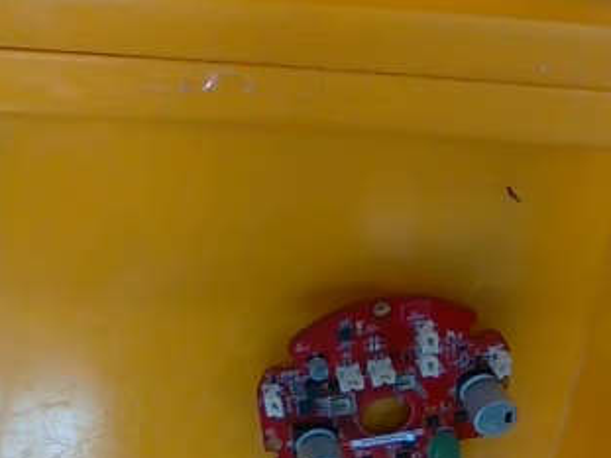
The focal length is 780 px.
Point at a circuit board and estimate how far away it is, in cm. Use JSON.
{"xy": [382, 386], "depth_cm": 27.4}
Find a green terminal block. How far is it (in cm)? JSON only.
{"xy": [444, 455], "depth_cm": 28.2}
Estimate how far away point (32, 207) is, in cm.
25.4
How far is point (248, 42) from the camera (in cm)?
18.0
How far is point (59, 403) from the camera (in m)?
0.279
